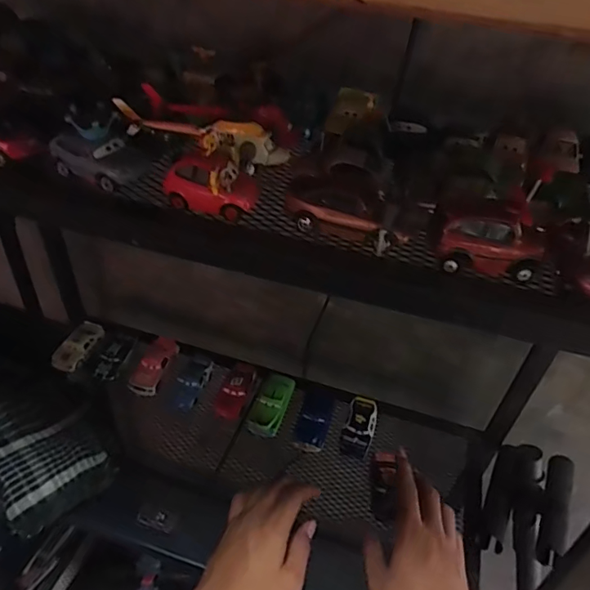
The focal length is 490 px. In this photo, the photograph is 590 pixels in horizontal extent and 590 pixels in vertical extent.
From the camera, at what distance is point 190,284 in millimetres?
646

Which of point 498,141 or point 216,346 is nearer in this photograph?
point 498,141

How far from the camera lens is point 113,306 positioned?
716 mm

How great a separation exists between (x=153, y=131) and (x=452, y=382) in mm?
470

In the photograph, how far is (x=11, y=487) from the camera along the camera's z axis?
18.28 inches

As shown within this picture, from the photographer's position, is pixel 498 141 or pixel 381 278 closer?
pixel 381 278

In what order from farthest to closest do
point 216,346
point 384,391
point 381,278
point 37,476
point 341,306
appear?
point 216,346, point 384,391, point 341,306, point 37,476, point 381,278

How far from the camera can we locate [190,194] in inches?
10.05

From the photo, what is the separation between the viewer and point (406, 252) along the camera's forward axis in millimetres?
243

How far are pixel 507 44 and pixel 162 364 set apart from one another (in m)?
0.486

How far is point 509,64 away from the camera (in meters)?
0.370

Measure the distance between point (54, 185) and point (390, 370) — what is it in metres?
0.465

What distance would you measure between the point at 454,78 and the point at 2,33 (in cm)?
36.1

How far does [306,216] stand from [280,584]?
1.039 feet

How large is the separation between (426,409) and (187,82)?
482 mm

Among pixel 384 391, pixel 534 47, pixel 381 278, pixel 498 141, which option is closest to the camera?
pixel 381 278

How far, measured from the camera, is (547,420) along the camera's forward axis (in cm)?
56.9

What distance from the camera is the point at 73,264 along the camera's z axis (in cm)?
64.5

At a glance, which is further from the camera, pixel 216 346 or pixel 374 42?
pixel 216 346

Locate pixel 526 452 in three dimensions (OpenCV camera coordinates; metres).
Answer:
(0.235, 0.160, 0.494)

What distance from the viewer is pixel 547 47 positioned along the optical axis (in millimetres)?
357

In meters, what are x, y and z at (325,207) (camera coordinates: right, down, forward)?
(0.016, -0.044, 0.246)

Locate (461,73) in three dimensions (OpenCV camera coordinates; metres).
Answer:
(0.131, -0.175, 0.382)
